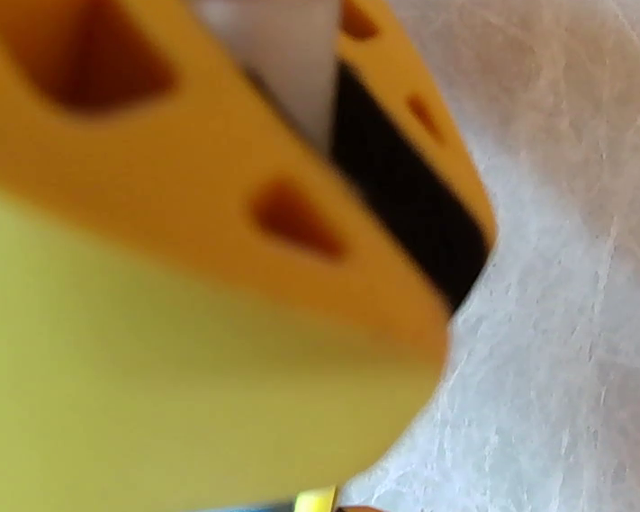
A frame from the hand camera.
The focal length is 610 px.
Seen from the camera, of pixel (543, 87) and pixel (629, 406) the further one is pixel (543, 87).
Seen from the camera, of pixel (291, 402) and pixel (437, 411) the further one is pixel (437, 411).
Seen from the camera, of pixel (593, 458) and pixel (554, 191) the further one is pixel (554, 191).
